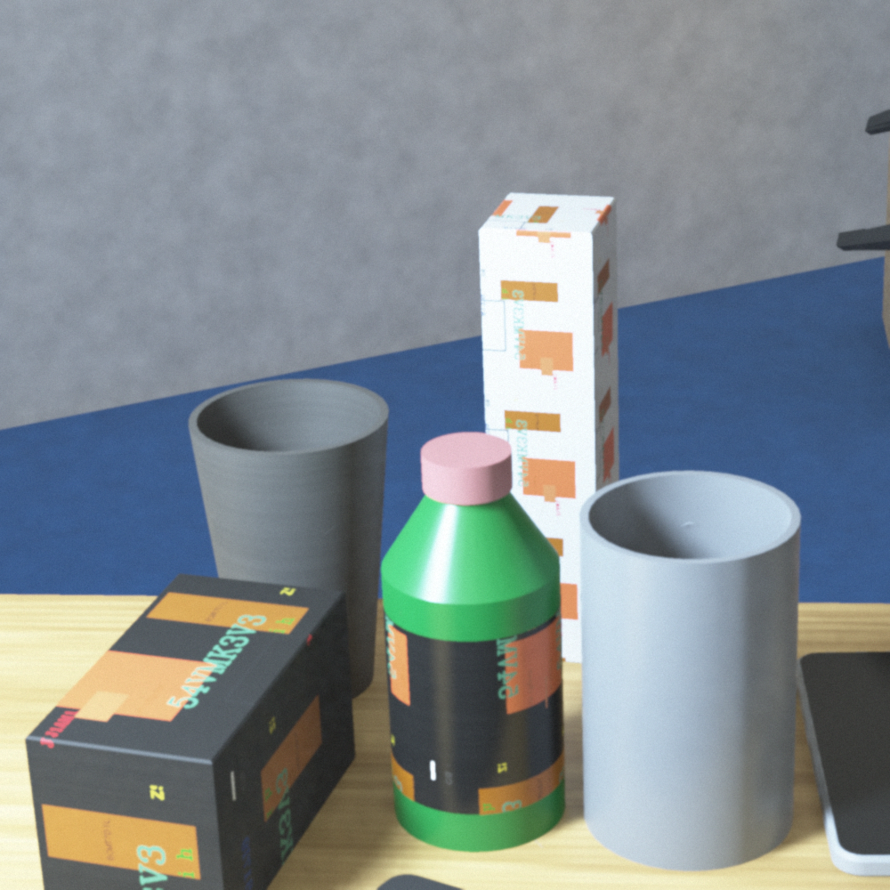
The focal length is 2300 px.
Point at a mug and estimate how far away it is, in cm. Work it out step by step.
Location: (689, 667)
Edges: (690, 471), (690, 870)
Size in the image = 870 - 471 = 399 px
Actual size ≈ 13.4 cm
Depth = focal length * actual size / size in the image = 2300 * 13.4 / 399 = 77.2 cm
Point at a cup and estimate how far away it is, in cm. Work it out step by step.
Location: (299, 493)
Edges: (210, 532), (380, 541)
Size in the image = sqrt((380 - 210)^2 + (541 - 532)^2) = 170 px
Actual size ≈ 6.4 cm
Depth = focal length * actual size / size in the image = 2300 * 6.4 / 170 = 86.6 cm
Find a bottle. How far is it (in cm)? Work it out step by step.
Location: (474, 657)
Edges: (467, 432), (478, 851)
Size in the image = sqrt((478 - 467)^2 + (851 - 432)^2) = 419 px
Actual size ≈ 14.3 cm
Depth = focal length * actual size / size in the image = 2300 * 14.3 / 419 = 78.5 cm
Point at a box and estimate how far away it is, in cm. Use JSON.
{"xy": [554, 364], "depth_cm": 85.3}
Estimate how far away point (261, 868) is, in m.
0.76
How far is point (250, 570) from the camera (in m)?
0.85
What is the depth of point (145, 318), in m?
3.46
